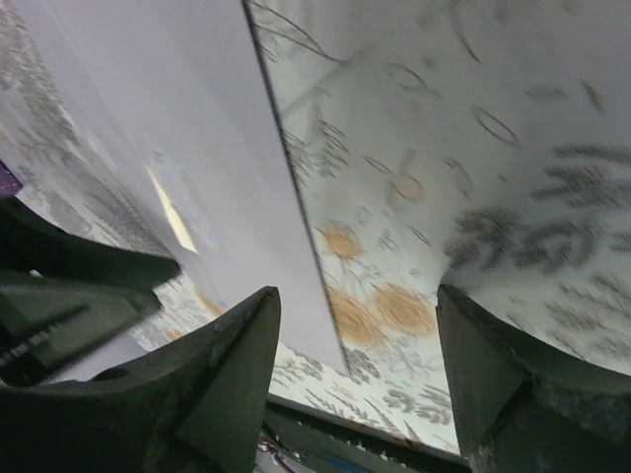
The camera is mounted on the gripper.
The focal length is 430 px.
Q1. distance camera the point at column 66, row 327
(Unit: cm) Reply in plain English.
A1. The point at column 66, row 327 has a depth from the camera of 24.3 cm.

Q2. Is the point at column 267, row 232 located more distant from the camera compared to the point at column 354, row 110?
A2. Yes.

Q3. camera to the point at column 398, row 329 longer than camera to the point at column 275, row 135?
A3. Yes.

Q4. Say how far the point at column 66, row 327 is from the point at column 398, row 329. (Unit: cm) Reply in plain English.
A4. From the point at column 66, row 327 to the point at column 398, row 329 it is 18.1 cm.

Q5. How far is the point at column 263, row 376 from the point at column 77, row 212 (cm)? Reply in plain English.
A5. The segment joining the point at column 263, row 376 and the point at column 77, row 212 has a length of 33.1 cm.

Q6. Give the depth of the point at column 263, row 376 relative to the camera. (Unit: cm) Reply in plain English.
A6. The camera sees the point at column 263, row 376 at a depth of 12.5 cm.

